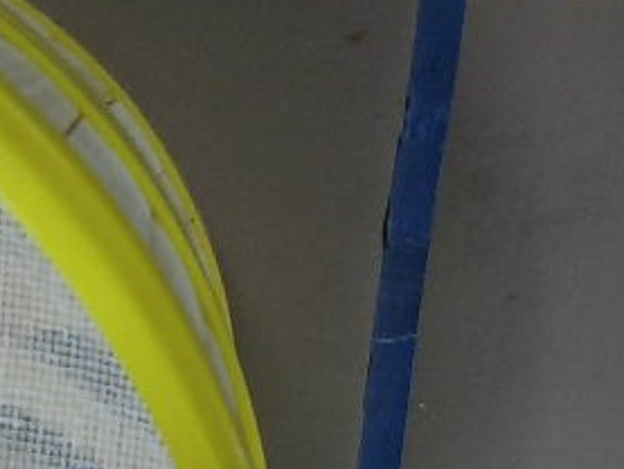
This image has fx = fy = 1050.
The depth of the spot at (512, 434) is 9.9 inches.
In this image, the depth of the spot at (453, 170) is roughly 9.4 inches.
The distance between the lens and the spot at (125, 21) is 8.9 inches.
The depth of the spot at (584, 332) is 9.8 inches.
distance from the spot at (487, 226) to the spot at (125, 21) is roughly 3.6 inches
